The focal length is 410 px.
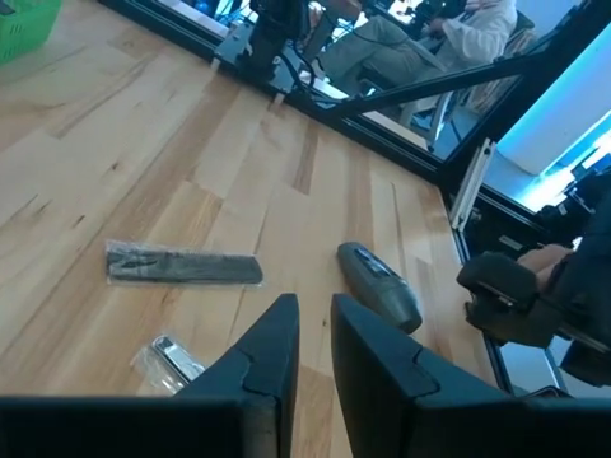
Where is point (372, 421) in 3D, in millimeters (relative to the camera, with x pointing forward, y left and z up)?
(74, -12, -35)

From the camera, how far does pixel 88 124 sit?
38.7cm

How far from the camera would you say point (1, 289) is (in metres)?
0.242

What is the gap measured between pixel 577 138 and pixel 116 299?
4337 mm

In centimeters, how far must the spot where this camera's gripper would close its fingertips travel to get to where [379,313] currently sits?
27.1

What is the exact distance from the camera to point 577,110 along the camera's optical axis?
3598 mm

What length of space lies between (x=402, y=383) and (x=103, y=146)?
0.387 m

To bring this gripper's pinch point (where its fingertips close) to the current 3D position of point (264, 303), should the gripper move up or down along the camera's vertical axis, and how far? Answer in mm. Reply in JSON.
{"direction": "down", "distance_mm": 42}

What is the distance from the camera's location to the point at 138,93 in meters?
0.465

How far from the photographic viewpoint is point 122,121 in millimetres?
416

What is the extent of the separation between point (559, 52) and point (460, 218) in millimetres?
255

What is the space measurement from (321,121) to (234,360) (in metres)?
0.629

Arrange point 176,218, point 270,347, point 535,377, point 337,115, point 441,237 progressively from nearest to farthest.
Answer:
point 270,347, point 176,218, point 535,377, point 441,237, point 337,115

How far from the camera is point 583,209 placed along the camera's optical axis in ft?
2.362

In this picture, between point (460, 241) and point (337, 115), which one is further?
point (337, 115)

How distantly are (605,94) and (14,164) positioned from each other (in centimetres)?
432.2

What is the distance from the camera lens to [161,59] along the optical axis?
1.816 ft

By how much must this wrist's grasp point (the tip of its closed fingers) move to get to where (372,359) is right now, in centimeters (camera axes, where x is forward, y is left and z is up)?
(-3.7, -0.8, -0.3)

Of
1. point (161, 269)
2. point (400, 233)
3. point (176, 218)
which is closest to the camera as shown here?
point (161, 269)

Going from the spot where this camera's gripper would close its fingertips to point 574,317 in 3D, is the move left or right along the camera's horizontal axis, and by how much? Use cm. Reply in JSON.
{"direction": "right", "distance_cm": 19.5}

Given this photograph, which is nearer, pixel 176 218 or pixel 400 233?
pixel 176 218

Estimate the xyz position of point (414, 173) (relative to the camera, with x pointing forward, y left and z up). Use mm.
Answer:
(703, -181, 93)

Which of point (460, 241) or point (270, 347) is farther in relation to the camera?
point (460, 241)

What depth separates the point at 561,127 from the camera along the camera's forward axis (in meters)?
3.690

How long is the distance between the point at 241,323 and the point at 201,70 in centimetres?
42.2

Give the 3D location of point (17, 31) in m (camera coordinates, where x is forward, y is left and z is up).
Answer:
(0.376, 0.275, 0.189)

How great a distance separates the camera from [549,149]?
380.1 centimetres
